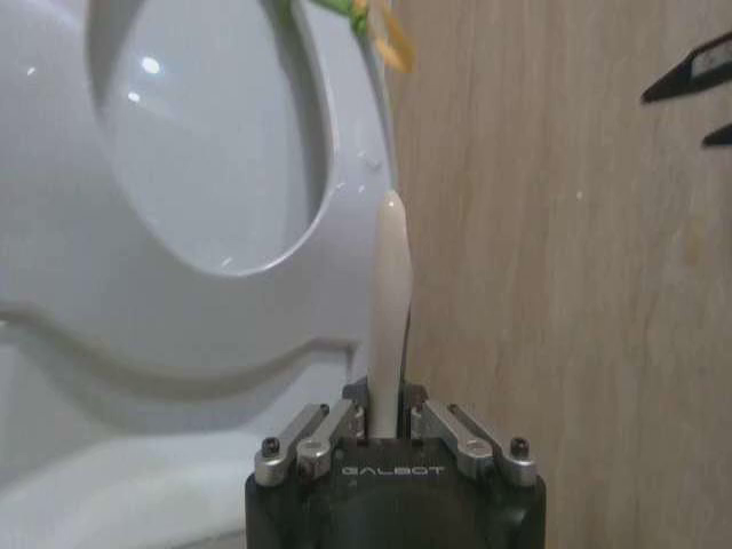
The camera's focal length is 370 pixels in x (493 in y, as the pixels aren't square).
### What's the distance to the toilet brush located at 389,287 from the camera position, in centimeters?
16.8 centimeters

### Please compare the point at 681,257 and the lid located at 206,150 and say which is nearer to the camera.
the lid located at 206,150

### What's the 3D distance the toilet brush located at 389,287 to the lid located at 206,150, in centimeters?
29.0 centimeters

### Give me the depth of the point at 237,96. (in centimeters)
40.2 centimeters

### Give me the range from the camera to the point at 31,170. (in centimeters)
22.7 centimeters

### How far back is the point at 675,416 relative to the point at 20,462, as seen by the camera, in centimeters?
21.5 centimeters

